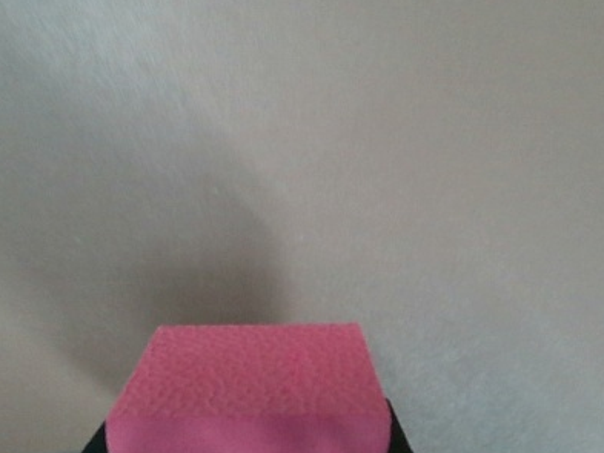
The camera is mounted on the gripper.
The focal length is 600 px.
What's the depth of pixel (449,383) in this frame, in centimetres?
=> Maybe 23.7 cm.
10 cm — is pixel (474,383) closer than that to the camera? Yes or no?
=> no
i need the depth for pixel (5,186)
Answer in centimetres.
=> That's 21.2 cm.
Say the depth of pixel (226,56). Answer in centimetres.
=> About 21.6 cm from the camera.
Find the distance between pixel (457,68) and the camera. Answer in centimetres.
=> Somewhere near 22.6 cm.
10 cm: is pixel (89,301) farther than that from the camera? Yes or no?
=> yes
